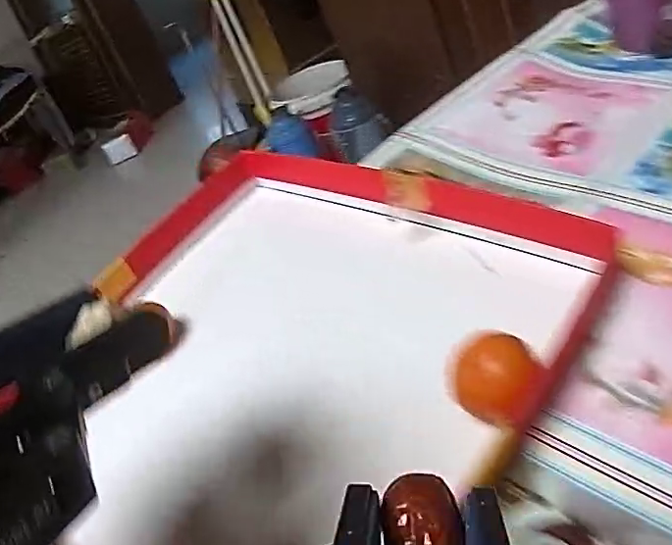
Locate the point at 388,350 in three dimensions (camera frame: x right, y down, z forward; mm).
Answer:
(23, 34, 262)

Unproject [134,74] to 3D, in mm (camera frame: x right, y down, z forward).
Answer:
(-1218, -1193, 3349)

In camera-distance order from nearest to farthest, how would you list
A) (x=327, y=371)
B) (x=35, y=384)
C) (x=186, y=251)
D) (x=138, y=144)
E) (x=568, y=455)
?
(x=35, y=384), (x=568, y=455), (x=327, y=371), (x=186, y=251), (x=138, y=144)

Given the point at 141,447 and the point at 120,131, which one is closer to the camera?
the point at 141,447

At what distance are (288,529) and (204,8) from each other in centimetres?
214.7

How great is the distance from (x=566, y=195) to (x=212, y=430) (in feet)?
0.722

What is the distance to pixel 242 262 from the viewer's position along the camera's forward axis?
0.351 m

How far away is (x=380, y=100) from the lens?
1737 mm

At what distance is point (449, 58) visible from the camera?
1.448 meters

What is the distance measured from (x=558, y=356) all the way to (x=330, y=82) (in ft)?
5.781

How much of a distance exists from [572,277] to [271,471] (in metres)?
0.157

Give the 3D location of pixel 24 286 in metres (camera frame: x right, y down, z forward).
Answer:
(-1.394, 0.025, 2.438)

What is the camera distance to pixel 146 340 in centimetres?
15.7

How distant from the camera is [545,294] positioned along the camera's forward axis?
10.08 inches

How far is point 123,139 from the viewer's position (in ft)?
10.117

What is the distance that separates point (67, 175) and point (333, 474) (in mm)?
3635

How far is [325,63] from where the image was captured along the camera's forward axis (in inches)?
77.83

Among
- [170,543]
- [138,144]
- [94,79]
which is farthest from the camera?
[94,79]

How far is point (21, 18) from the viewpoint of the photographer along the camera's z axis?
398.4 cm

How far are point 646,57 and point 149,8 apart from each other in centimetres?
414.3

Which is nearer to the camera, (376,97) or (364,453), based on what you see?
(364,453)

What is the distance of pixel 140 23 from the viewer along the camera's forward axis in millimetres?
3287

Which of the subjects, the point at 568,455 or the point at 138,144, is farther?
the point at 138,144
